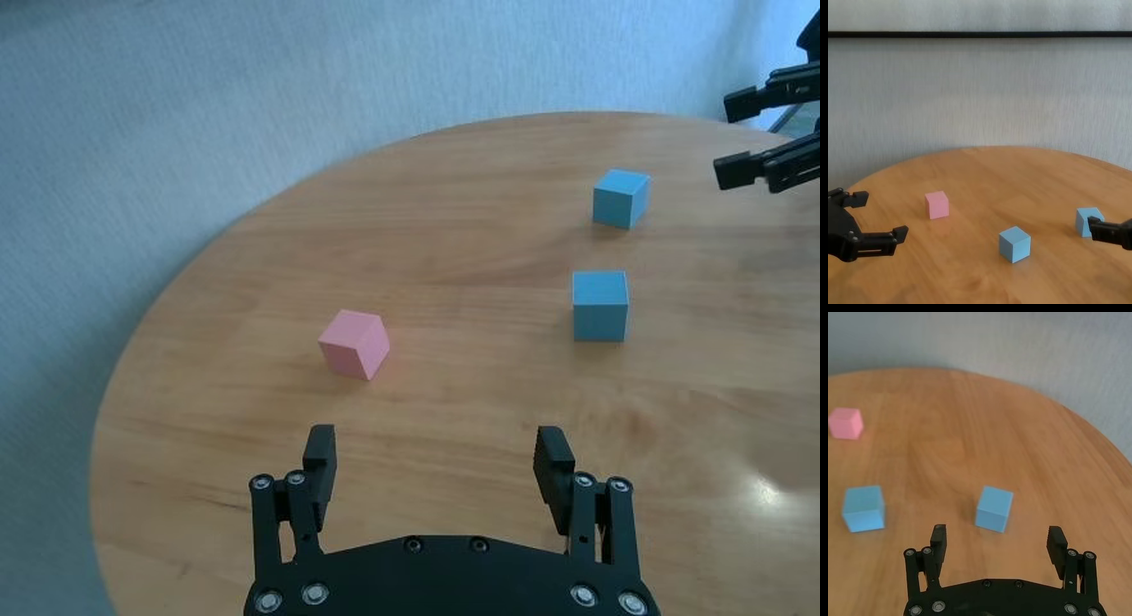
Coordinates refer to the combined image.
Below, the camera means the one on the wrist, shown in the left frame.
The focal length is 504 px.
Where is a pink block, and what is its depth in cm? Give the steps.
Pixel: (355, 345)
Edge pixels: (319, 335), (388, 352)
Size in the image = sqrt((388 - 319)**2 + (352 - 335)**2) = 71 px
Real size ~ 4.6 cm
Distance = focal length * real size / size in the image = 504 * 4.6 / 71 = 32.7 cm
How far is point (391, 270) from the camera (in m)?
0.405
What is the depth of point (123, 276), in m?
0.480
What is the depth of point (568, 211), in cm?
41.6
